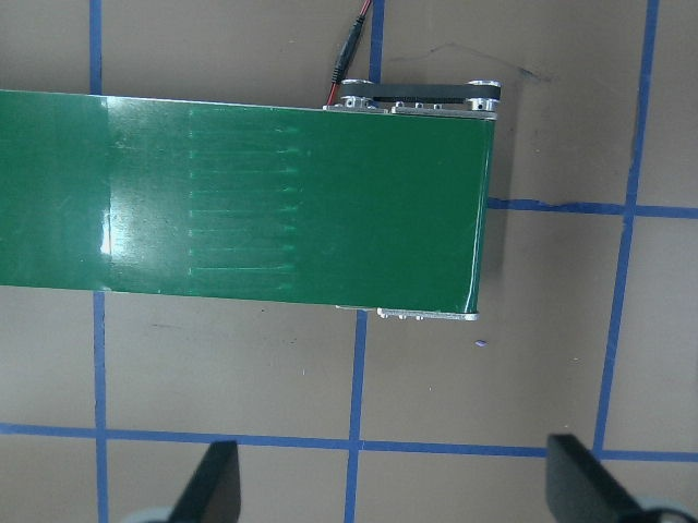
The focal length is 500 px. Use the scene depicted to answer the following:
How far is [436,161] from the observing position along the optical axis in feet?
1.26

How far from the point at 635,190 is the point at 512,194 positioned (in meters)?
0.11

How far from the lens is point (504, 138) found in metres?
0.45

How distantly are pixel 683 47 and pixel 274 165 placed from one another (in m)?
0.37

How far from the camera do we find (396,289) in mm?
396

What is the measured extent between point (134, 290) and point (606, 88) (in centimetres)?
43.5

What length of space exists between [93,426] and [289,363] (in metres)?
0.20

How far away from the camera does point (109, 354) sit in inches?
18.78

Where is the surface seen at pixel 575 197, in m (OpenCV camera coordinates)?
(0.202, -0.057, 0.459)

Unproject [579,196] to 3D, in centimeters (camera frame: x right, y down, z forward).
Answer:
(20.6, -5.8, 45.9)

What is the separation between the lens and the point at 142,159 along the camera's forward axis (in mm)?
383

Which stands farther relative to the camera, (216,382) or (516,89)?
(216,382)

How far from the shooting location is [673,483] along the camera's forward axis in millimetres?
503

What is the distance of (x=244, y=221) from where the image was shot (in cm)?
38.9

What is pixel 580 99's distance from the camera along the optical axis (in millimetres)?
446

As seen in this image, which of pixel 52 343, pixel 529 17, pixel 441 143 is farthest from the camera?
pixel 52 343

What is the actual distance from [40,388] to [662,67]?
0.64 metres

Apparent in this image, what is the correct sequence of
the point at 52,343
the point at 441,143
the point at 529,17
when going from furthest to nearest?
the point at 52,343 → the point at 529,17 → the point at 441,143

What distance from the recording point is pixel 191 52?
43.6 centimetres

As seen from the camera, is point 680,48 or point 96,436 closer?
point 680,48

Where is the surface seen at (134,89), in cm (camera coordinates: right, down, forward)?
(-19.1, -15.0, 44.0)

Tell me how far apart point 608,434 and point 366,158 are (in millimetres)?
363

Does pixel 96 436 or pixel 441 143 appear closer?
pixel 441 143
